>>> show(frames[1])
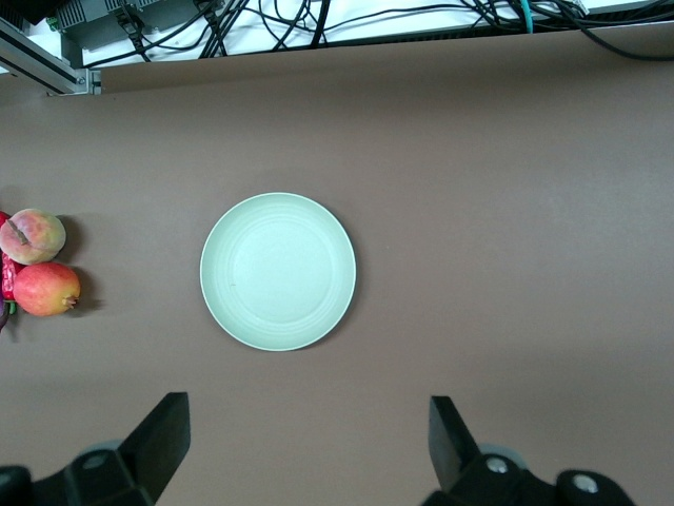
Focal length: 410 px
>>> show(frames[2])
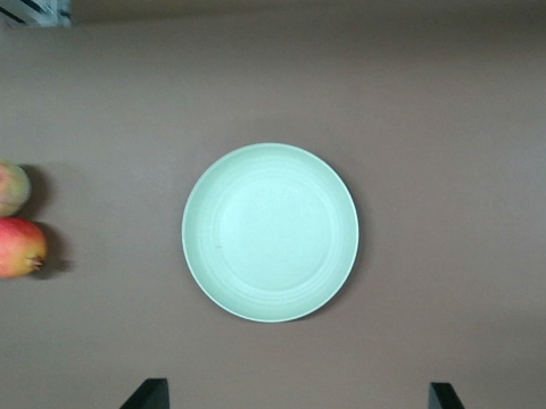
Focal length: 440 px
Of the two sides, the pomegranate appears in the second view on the left.
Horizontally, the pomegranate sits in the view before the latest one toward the left.
